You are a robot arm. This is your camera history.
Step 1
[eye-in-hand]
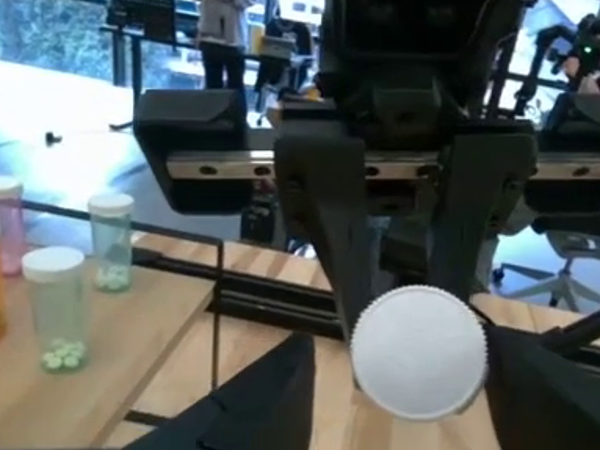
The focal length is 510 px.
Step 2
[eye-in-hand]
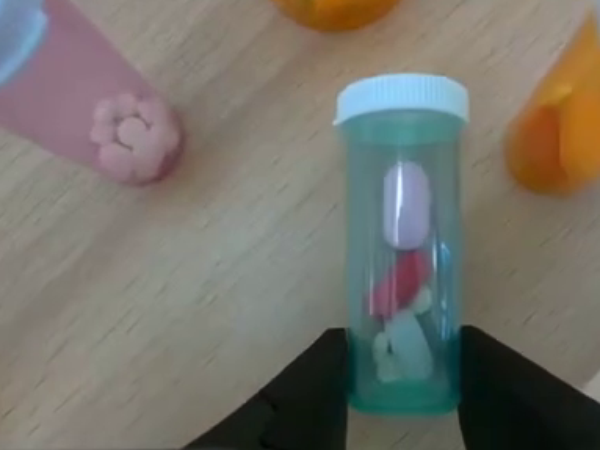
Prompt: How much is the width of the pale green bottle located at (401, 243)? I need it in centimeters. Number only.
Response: 2.3

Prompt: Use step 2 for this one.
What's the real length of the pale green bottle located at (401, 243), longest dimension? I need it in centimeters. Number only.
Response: 6.5

